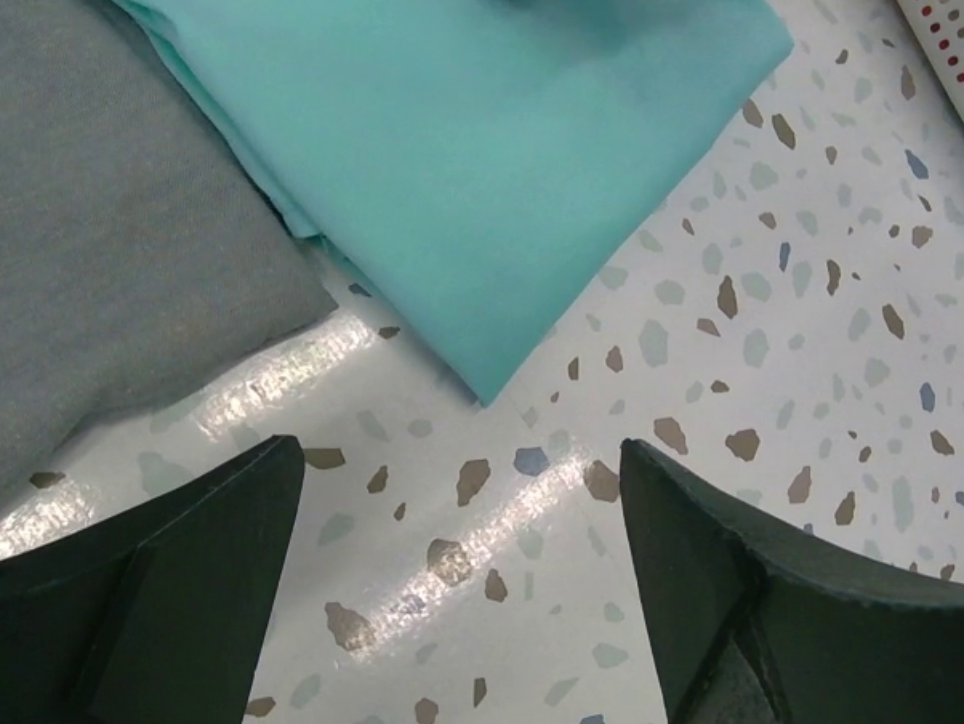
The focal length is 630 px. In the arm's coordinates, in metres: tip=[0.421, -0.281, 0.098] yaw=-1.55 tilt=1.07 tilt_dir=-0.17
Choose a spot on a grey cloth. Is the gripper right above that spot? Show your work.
Grey cloth: pixel (133, 265)
Spot straight below the gripper: (391, 460)
Gap right in the image ≈ -0.085 m
Gap up in the image ≈ 0.057 m
Image right, in the arm's axes = (cos(yaw), sin(yaw)) = (cos(-1.55), sin(-1.55)) = (0.021, -1.000)
Image up, in the arm's axes = (-sin(yaw), cos(yaw)) = (1.000, 0.021)
Move = gap right × image right + gap up × image up = -0.085 × (0.021, -1.000) + 0.057 × (1.000, 0.021) = (0.055, 0.086) m
New position = tip + move = (0.421, -0.281) + (0.055, 0.086) = (0.476, -0.195) m
Length of the move = √(0.055² + 0.086²) = 0.102 m
Lined up (within 0.02 m)? 0.102 ≥ 0.02, so no
